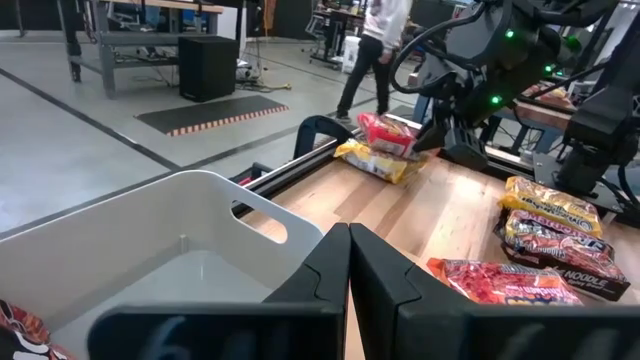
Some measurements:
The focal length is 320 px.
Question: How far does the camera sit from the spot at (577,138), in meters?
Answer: 0.525 meters

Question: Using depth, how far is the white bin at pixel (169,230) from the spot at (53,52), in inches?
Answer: 197.0 inches

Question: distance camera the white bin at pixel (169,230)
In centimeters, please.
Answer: 27.0 centimeters

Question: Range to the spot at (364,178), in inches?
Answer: 19.7 inches

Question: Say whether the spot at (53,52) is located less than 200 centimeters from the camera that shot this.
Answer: No

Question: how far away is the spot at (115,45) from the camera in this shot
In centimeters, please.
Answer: 296.2 centimeters

